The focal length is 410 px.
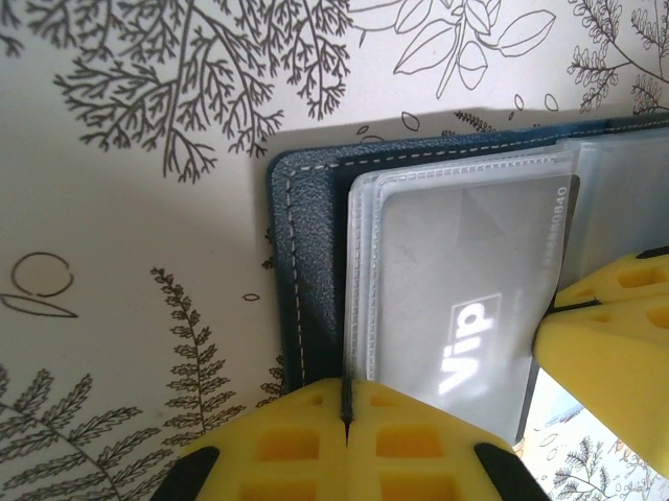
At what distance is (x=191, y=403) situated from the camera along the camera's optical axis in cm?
7.9

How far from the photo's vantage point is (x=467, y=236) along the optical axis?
89 mm

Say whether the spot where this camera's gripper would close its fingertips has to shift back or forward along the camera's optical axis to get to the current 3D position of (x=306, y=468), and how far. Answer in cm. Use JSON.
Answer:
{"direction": "back", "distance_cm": 3.5}

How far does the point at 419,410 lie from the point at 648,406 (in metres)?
0.056

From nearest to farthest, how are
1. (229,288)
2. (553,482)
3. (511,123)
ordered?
(229,288) → (511,123) → (553,482)

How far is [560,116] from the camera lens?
0.111 metres

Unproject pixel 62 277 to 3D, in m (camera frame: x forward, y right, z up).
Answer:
(0.062, -0.042, -0.004)

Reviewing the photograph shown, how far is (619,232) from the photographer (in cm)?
12.5

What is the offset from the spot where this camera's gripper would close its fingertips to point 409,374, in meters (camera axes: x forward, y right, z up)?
(0.001, 0.015, 0.006)

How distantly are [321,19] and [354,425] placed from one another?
7.1 centimetres

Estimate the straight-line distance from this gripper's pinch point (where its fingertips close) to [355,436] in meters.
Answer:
0.028

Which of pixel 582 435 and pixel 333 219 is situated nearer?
pixel 333 219

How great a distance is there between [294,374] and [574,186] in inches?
3.30

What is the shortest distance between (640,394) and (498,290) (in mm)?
37

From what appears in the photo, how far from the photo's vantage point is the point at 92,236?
0.204ft

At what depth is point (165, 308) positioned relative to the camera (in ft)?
0.234

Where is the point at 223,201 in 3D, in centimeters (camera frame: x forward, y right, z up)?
(7.1, -2.0, 0.9)

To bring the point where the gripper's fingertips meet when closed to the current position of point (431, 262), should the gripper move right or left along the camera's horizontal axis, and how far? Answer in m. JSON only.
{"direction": "right", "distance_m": 0.018}

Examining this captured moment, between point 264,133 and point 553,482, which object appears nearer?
point 264,133

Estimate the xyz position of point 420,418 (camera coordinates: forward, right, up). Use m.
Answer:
(0.072, 0.015, -0.030)

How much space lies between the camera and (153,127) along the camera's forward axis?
0.062m

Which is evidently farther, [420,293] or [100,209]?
[420,293]

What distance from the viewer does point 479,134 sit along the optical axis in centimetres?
9.6

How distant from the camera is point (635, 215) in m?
0.126

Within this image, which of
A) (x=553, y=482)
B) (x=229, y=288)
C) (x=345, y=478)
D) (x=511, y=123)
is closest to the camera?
(x=345, y=478)

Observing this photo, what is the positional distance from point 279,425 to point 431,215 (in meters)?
0.049

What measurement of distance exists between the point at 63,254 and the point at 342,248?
47mm
